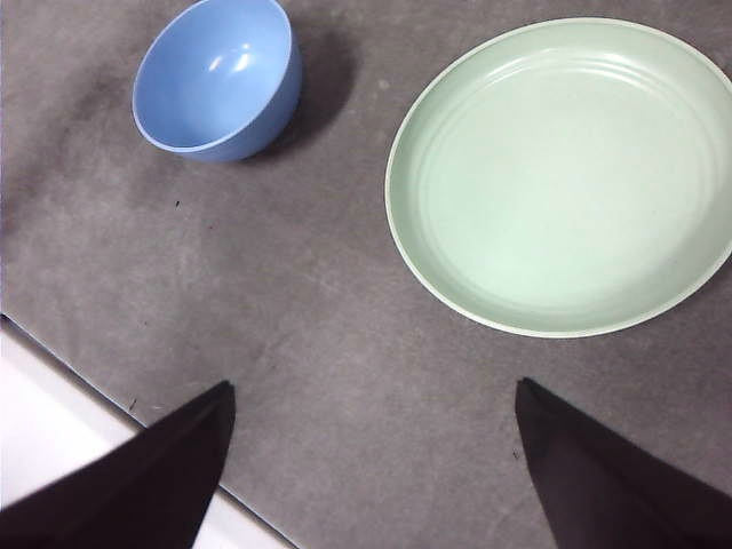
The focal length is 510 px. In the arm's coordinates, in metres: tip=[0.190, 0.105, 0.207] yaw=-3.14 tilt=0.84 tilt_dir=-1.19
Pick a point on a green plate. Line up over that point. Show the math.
Green plate: at (561, 170)
Spot straight below the gripper: (501, 449)
Offset right in the picture ≈ 0.051 m
Offset up in the picture ≈ 0.161 m
Picture right, in the arm's axes = (cos(yaw), sin(yaw)) = (cos(-3.14), sin(-3.14)) = (-1.000, -0.002)
Picture up, in the arm's axes = (-sin(yaw), cos(yaw)) = (0.002, -1.000)
Move = offset right × picture right + offset up × picture up = 0.051 × (-1.000, -0.002) + 0.161 × (0.002, -1.000) = (-0.051, -0.161) m
Target = tip + move = (0.190, 0.105) + (-0.051, -0.161) = (0.139, -0.056) m
Distance to move = √((-0.051)² + (-0.161)²) = 0.169 m
Lined up before the move (within 0.02 m)? 0.169 ≥ 0.02, so no
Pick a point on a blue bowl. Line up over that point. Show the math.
Blue bowl: at (220, 77)
Spot straight below the gripper: (501, 449)
Offset right in the picture ≈ -0.200 m
Offset up in the picture ≈ 0.293 m
Picture right, in the arm's axes = (cos(yaw), sin(yaw)) = (cos(-3.14), sin(-3.14)) = (-1.000, -0.002)
Picture up, in the arm's axes = (-sin(yaw), cos(yaw)) = (0.002, -1.000)
Move = offset right × picture right + offset up × picture up = -0.200 × (-1.000, -0.002) + 0.293 × (0.002, -1.000) = (0.201, -0.293) m
Target = tip + move = (0.190, 0.105) + (0.201, -0.293) = (0.391, -0.188) m
Distance to move = √(0.201² + (-0.293)²) = 0.355 m
Lined up before the move (within 0.02 m)? 0.355 ≥ 0.02, so no
